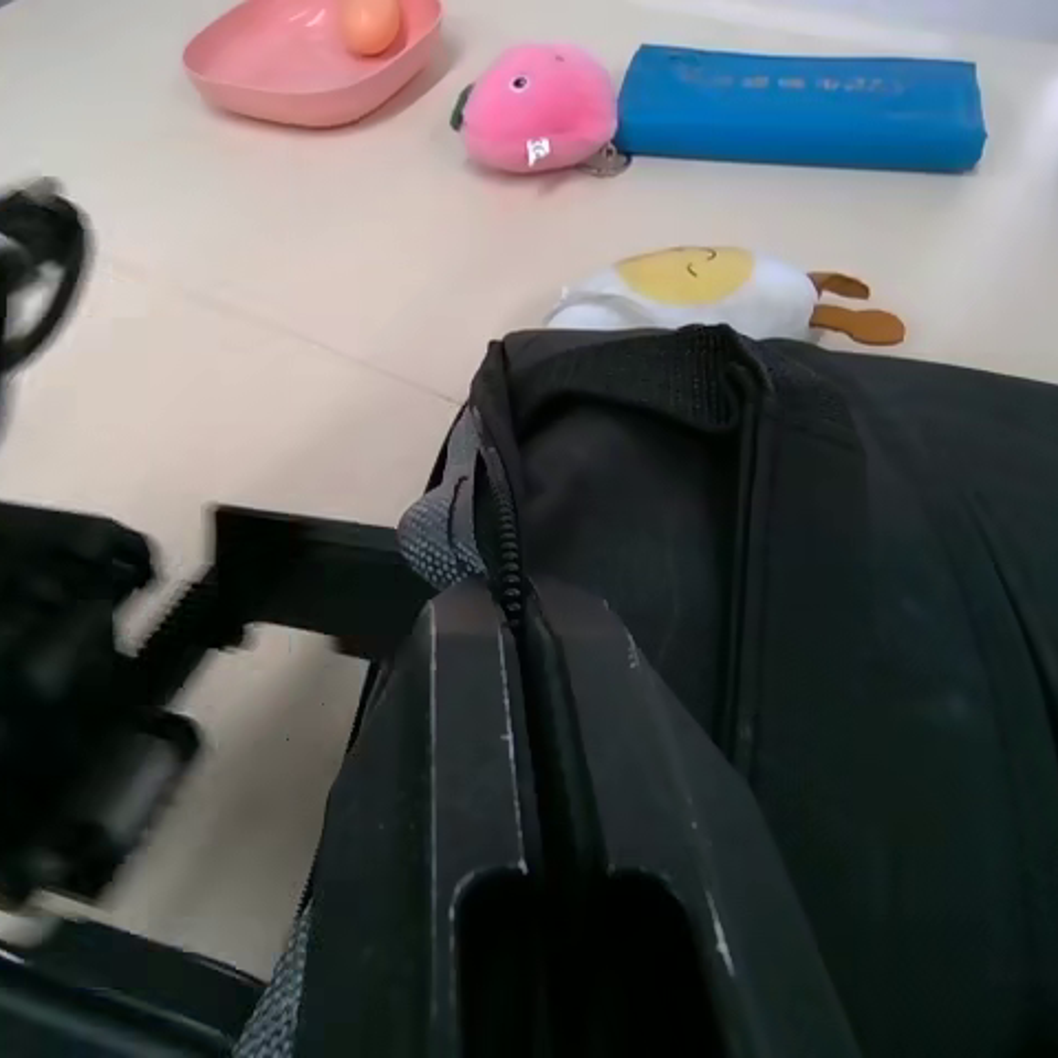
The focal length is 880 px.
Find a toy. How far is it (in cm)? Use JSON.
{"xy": [541, 111], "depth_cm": 44.6}
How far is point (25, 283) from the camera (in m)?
0.13
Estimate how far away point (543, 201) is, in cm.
44.5
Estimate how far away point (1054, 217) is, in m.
0.41
